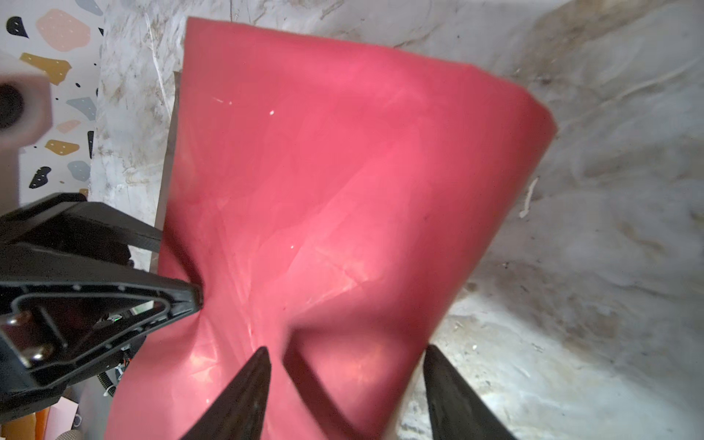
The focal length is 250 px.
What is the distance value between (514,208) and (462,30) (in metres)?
0.092

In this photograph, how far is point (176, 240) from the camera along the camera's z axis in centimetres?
13.9

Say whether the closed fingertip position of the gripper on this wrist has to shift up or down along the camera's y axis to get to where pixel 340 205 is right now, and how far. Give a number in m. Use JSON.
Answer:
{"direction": "up", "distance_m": 0.054}

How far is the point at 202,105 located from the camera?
0.116 m

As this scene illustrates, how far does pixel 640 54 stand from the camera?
99mm

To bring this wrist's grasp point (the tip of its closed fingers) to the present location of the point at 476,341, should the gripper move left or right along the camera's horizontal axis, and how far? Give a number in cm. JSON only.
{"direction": "right", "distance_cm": 7.0}

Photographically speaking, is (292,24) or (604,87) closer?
(604,87)

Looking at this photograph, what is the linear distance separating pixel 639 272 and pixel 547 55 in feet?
0.314

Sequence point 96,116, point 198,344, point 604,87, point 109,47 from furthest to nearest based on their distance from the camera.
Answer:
1. point 96,116
2. point 109,47
3. point 198,344
4. point 604,87

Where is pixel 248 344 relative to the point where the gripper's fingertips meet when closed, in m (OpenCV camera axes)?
(-0.042, 0.002, 0.014)

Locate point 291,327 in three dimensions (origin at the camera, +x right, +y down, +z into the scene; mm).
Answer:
(-21, 39, 94)

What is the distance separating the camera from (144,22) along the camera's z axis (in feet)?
1.051

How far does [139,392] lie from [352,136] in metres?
0.192

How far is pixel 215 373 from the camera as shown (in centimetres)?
12.3

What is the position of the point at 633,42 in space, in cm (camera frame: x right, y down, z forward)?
(11.6, -6.6, 10.0)

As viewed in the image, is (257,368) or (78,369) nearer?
(257,368)

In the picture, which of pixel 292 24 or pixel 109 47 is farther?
pixel 109 47

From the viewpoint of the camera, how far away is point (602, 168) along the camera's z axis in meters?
0.105

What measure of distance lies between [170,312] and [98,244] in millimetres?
60

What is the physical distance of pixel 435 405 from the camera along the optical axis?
0.270 ft

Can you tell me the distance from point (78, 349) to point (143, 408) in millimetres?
53

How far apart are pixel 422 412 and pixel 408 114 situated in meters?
0.160

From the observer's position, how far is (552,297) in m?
0.115

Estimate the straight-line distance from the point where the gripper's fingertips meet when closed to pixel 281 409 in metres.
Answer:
0.034

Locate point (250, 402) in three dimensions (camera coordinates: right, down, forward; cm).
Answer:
(-2.9, 5.3, 7.5)

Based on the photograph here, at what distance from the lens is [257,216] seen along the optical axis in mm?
100

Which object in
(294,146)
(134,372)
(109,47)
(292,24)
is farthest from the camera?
(109,47)
